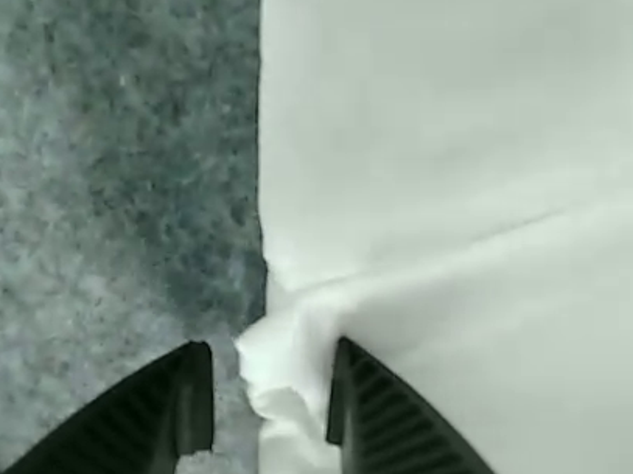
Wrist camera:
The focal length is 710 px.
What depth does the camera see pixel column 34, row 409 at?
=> Seen from the camera, pixel column 34, row 409 lies at a depth of 0.16 m.
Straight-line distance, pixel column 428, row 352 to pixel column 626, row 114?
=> Pixel column 428, row 352 and pixel column 626, row 114 sit about 0.06 m from each other.
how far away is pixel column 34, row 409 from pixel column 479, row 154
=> The actual distance between pixel column 479, row 154 and pixel column 34, row 409 is close to 0.11 m.
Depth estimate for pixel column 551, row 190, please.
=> Pixel column 551, row 190 sits 0.15 m from the camera.
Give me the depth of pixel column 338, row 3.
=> The camera's distance to pixel column 338, row 3 comes out to 0.14 m.
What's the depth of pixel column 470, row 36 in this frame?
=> The depth of pixel column 470, row 36 is 0.14 m.
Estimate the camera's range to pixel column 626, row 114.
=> The depth of pixel column 626, row 114 is 0.15 m.
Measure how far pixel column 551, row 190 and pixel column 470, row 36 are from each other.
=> Pixel column 470, row 36 lies at a distance from pixel column 551, row 190 of about 0.03 m.
